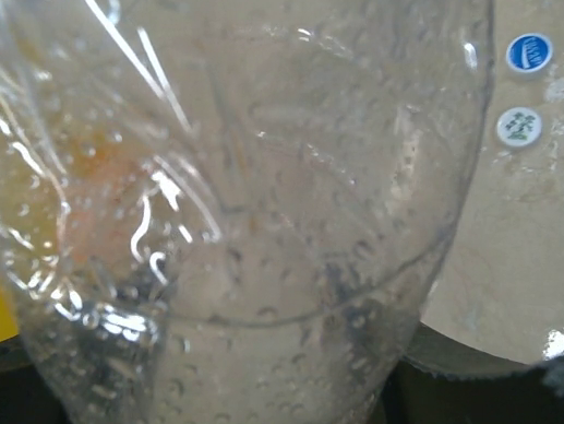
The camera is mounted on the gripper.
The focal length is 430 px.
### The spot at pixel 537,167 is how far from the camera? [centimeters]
about 31.1 centimeters

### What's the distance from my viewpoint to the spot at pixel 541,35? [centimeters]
about 30.3 centimeters

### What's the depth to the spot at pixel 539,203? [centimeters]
about 30.9 centimeters

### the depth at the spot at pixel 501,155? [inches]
about 12.6 inches

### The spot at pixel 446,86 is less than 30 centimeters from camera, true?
yes

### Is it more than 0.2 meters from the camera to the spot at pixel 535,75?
yes

